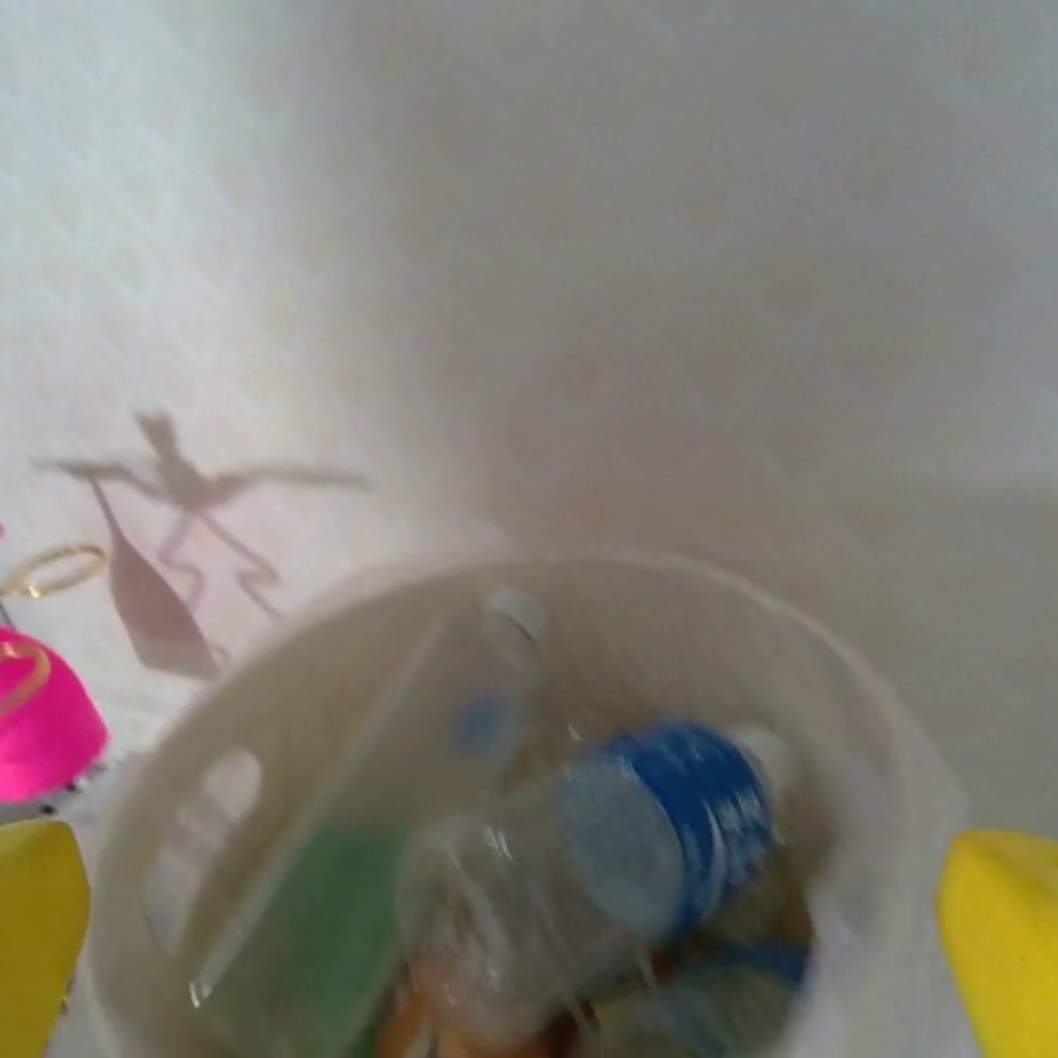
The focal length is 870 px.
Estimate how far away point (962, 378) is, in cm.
32.2
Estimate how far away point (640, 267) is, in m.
0.351
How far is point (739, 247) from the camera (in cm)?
33.1
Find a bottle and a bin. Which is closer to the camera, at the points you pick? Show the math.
Bottle: pixel (534, 893), depth ≈ 26.5 cm
Bin: pixel (655, 633), depth ≈ 38.4 cm
Comparison: 26.5 < 38.4
Answer: bottle
